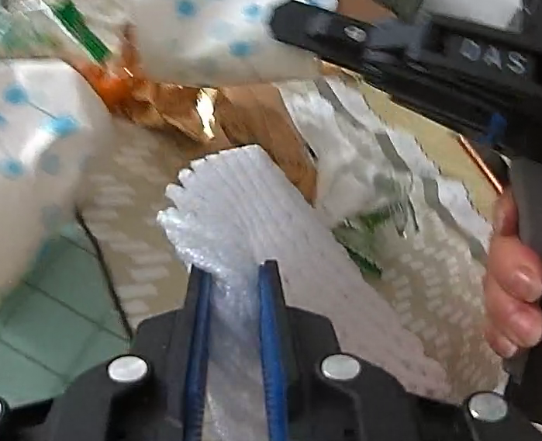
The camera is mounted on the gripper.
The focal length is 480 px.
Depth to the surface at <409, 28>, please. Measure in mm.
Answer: 135 millimeters
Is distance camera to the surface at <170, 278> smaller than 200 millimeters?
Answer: yes
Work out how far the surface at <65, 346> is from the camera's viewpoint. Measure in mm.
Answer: 126 millimeters
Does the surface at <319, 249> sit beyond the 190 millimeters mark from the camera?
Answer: no
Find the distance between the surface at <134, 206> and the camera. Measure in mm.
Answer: 184 millimeters
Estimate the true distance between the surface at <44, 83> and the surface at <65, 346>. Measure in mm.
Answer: 87 millimeters
